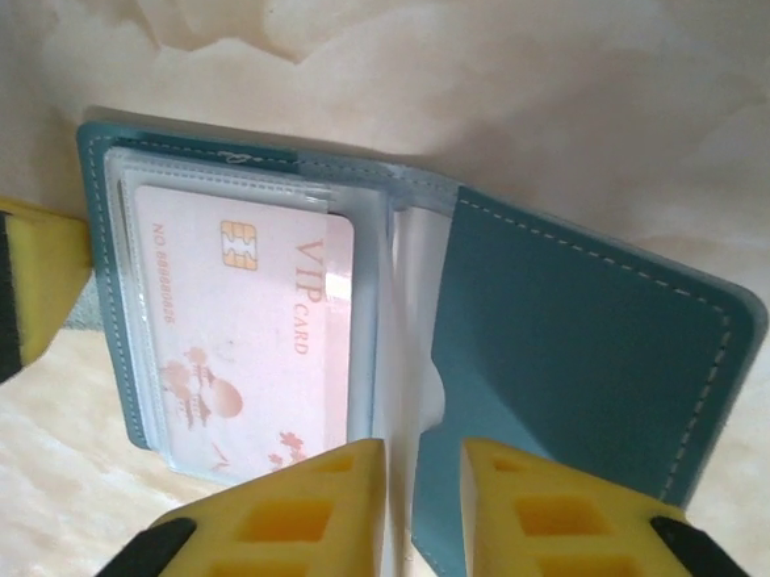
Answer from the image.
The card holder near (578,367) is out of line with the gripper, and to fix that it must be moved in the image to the left.
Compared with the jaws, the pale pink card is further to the left in the image.
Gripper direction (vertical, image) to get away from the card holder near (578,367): down.
